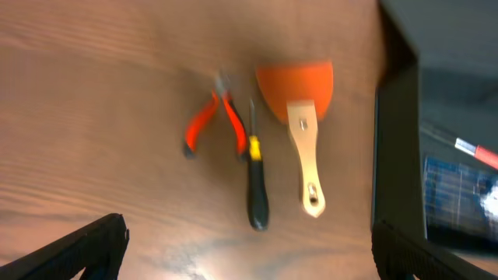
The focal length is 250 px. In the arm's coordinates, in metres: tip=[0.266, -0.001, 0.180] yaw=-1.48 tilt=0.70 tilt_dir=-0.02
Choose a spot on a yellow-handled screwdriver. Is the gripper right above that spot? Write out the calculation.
Yellow-handled screwdriver: pixel (258, 209)
Where the gripper would land: (234, 210)
Gap right in the picture ≈ 0.025 m
Gap up in the picture ≈ 0.002 m
Picture right, in the arm's axes = (cos(yaw), sin(yaw)) = (cos(-1.48), sin(-1.48)) = (0.091, -0.996)
Picture up, in the arm's axes = (-sin(yaw), cos(yaw)) = (0.996, 0.091)
Move = gap right × picture right + gap up × picture up = 0.025 × (0.091, -0.996) + 0.002 × (0.996, 0.091) = (0.004, -0.025) m
New position = tip + move = (0.266, -0.001) + (0.004, -0.025) = (0.270, -0.026) m
Length of the move = √(0.004² + (-0.025)²) = 0.025 m
Lined up (within 0.02 m)? 0.025 ≥ 0.02, so no
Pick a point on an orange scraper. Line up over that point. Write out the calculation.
Orange scraper: pixel (296, 85)
Where the gripper would land: (234, 210)
Gap right in the picture ≈ 0.073 m
Gap up in the picture ≈ 0.149 m
Picture right, in the arm's axes = (cos(yaw), sin(yaw)) = (cos(-1.48), sin(-1.48)) = (0.091, -0.996)
Picture up, in the arm's axes = (-sin(yaw), cos(yaw)) = (0.996, 0.091)
Move = gap right × picture right + gap up × picture up = 0.073 × (0.091, -0.996) + 0.149 × (0.996, 0.091) = (0.155, -0.059) m
New position = tip + move = (0.266, -0.001) + (0.155, -0.059) = (0.421, -0.060) m
Length of the move = √(0.155² + (-0.059)²) = 0.166 m
Lined up before the move (within 0.02 m)? 0.166 ≥ 0.02, so no
